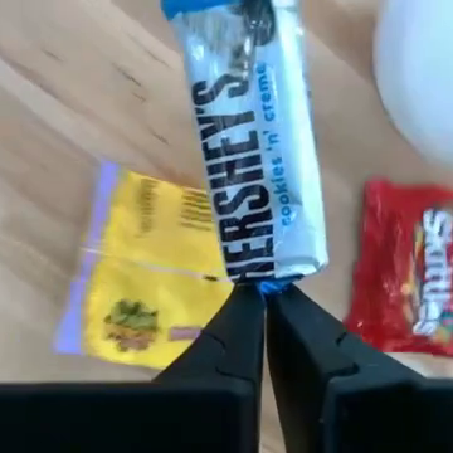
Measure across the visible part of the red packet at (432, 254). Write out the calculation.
Actual span ≈ 7.7 cm
Opposite edges: (418, 351), (443, 188)
Apparent span = √((443 − 418)² + (351 − 188)²) = 165 px
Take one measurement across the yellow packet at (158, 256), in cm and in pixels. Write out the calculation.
Actual span ≈ 8.0 cm
Opposite edges: (130, 364), (177, 187)
Apparent span = √((177 − 130)² + (364 − 187)²) = 183 px
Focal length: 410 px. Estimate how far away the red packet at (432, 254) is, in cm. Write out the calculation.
Depth = focal length × actual span / apparent span = 410 × 7.7 / 165 = 19.1 cm
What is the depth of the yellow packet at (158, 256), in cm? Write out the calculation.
Depth = focal length × actual span / apparent span = 410 × 8.0 / 183 = 17.9 cm
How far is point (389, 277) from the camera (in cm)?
18.6
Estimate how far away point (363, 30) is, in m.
0.18
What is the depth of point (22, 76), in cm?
17.0
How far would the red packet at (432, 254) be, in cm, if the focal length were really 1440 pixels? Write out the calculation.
Depth = focal length × actual span / apparent span = 1440 × 7.7 / 165 = 67.2 cm
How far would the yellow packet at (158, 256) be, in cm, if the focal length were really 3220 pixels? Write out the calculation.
Depth = focal length × actual span / apparent span = 3220 × 8.0 / 183 = 140.8 cm
